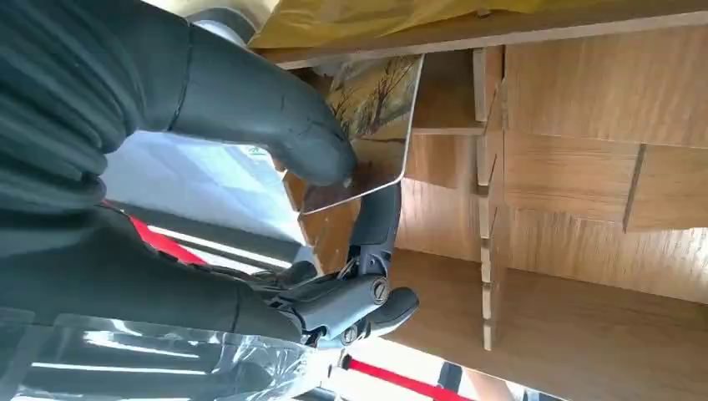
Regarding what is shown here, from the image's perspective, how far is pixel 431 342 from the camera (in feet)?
0.771

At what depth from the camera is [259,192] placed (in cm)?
259.6

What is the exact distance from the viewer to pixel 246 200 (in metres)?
2.838

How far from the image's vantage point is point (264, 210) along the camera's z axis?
2.872 metres

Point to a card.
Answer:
(371, 125)

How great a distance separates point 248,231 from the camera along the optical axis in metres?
3.548

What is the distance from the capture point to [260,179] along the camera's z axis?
94.57 inches

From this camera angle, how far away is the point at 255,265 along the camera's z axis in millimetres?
3374

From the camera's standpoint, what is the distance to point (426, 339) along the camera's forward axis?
0.778 feet
